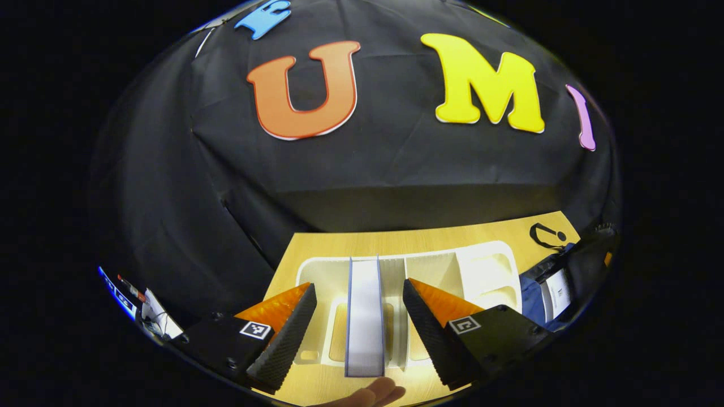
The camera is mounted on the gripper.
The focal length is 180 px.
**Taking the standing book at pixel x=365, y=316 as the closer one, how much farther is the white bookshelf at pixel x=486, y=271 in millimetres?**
81

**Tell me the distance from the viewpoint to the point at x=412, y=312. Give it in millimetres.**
110

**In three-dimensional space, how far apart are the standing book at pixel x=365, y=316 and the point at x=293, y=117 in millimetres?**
442

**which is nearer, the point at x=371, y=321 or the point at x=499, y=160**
point at x=371, y=321

